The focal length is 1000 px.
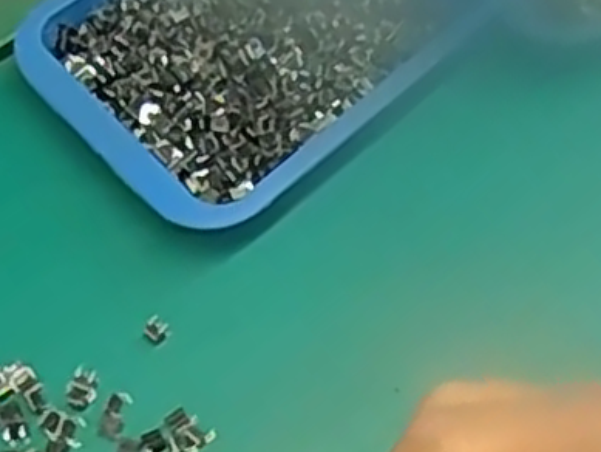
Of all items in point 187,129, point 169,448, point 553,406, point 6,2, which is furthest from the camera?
point 6,2

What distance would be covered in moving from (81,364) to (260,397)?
0.059m

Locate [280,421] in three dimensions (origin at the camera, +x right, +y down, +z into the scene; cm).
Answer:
(-0.6, 6.1, 31.4)

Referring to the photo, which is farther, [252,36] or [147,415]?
[252,36]

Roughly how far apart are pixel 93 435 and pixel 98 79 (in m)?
0.123

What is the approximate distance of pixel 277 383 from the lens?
0.319 meters

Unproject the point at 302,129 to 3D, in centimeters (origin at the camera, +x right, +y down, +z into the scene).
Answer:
(0.0, -3.3, 34.1)

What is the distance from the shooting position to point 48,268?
1.104 ft

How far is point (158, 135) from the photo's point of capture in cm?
33.7

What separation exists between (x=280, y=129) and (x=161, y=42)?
0.176 feet

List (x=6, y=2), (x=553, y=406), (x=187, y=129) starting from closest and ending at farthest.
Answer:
(x=553, y=406)
(x=187, y=129)
(x=6, y=2)

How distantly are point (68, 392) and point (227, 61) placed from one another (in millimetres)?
123

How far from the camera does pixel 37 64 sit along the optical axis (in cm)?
35.2

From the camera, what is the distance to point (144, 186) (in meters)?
0.328

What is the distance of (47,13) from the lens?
364 mm

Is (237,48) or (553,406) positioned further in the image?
(237,48)

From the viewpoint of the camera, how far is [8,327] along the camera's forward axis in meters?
0.326

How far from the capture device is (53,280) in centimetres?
33.4

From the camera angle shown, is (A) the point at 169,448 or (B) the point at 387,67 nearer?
(A) the point at 169,448

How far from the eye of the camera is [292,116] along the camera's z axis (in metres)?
0.342

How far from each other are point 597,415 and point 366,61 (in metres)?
0.186

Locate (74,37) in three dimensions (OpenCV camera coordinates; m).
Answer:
(-0.083, -0.069, 0.366)
